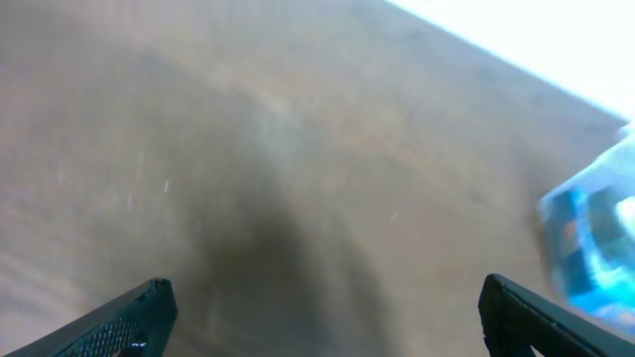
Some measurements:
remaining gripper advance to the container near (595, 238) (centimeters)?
13.2
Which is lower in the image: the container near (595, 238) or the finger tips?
The finger tips
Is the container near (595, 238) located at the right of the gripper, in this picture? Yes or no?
Yes
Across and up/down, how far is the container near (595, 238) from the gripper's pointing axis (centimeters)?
21.4 right; 7.8 down
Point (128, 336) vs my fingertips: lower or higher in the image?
Lower
